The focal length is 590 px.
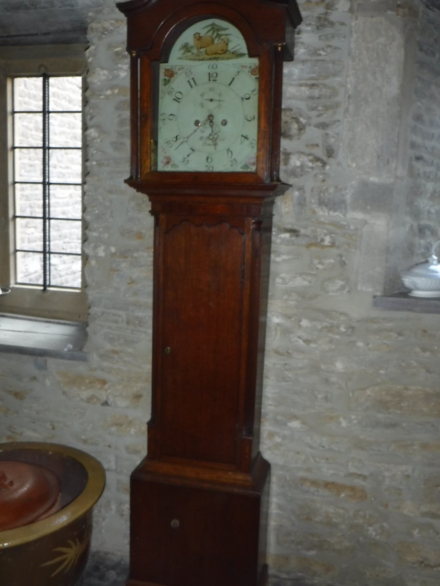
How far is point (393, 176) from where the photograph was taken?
2.27 meters

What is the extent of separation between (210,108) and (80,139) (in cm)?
120

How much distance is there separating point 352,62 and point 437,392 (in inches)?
51.6

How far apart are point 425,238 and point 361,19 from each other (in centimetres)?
96

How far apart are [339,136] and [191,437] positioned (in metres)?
1.29

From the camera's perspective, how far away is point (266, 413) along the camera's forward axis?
2.49 meters

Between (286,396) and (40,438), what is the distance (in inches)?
46.7

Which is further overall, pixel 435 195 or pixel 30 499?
pixel 435 195

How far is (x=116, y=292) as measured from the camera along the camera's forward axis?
2580 mm

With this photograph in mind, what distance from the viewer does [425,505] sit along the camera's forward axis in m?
2.40

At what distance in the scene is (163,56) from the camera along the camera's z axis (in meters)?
2.09

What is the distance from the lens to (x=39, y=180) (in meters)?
3.15

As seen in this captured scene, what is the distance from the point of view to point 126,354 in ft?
8.54

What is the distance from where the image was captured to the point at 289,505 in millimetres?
2530

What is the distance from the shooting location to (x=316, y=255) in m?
2.36

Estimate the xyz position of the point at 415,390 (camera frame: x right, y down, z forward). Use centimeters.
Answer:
(77, 39, 235)

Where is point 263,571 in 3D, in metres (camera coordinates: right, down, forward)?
(0.18, 1.16, 2.47)

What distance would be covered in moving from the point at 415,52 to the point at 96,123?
131 centimetres

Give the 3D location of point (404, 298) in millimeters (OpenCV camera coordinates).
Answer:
(714, 22, 2287)

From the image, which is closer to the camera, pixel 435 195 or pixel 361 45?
pixel 361 45

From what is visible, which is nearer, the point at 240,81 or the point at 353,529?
the point at 240,81
